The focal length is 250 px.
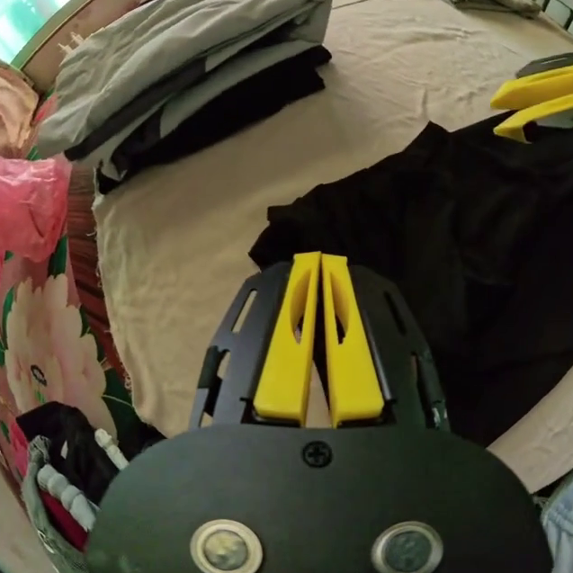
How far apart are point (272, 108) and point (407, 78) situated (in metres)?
0.179

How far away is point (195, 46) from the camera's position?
0.166m

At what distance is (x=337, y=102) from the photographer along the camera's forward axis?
23.9 centimetres

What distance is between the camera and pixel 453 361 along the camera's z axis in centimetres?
17.3

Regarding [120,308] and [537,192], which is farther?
[120,308]

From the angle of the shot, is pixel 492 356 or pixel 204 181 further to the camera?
pixel 204 181

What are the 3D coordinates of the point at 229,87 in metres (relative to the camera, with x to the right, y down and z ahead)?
(-0.070, -0.214, 0.223)

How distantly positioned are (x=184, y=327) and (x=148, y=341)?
49mm

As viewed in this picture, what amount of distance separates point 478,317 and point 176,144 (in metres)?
0.360

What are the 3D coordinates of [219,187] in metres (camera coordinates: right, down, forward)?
(-0.074, -0.102, 0.252)

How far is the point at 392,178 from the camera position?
20.4 cm

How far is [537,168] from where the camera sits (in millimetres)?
168

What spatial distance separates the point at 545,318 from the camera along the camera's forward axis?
157 mm

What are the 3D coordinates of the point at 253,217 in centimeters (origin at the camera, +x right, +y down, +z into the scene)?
(-3.3, -6.6, 23.8)

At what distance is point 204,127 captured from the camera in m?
0.248

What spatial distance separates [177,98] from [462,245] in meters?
0.327

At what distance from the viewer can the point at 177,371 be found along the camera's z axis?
235mm

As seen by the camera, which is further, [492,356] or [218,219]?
[218,219]

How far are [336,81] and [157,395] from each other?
16.22 inches

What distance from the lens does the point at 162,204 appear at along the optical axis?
0.266 meters

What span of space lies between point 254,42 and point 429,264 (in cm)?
29.2
